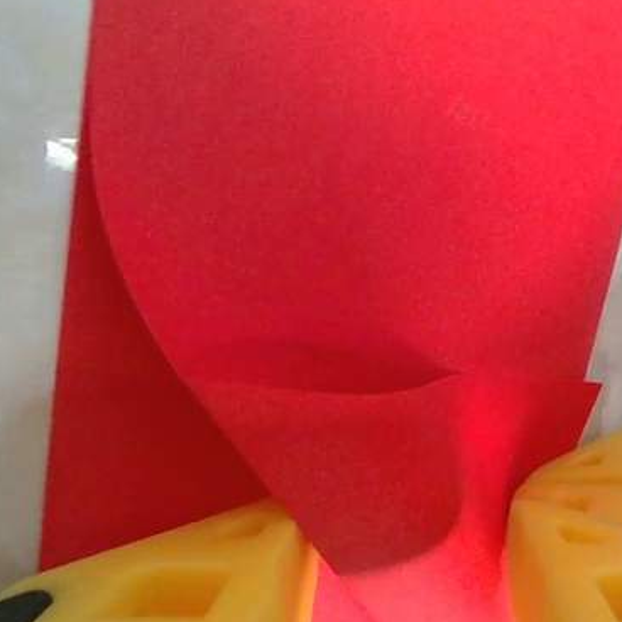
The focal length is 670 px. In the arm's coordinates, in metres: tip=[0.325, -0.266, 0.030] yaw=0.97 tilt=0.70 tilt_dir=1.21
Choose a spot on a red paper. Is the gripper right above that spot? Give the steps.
Red paper: at (371, 93)
Spot straight below the gripper: (398, 513)
Error right in the image ≈ 0.003 m
Error up in the image ≈ 0.059 m
Image right, in the arm's axes = (cos(yaw), sin(yaw)) = (cos(0.97), sin(0.97)) = (0.565, 0.825)
Image up, in the arm's axes = (-sin(yaw), cos(yaw)) = (-0.825, 0.565)
Move = error right × image right + error up × image up = 0.003 × (0.565, 0.825) + 0.059 × (-0.825, 0.565) = (-0.047, 0.036) m
Goal = tip + move = (0.325, -0.266) + (-0.047, 0.036) = (0.278, -0.230) m
Length of the move = √((-0.047)² + 0.036²) = 0.059 m
Lined up (within 0.02 m)? 0.059 ≥ 0.02, so no
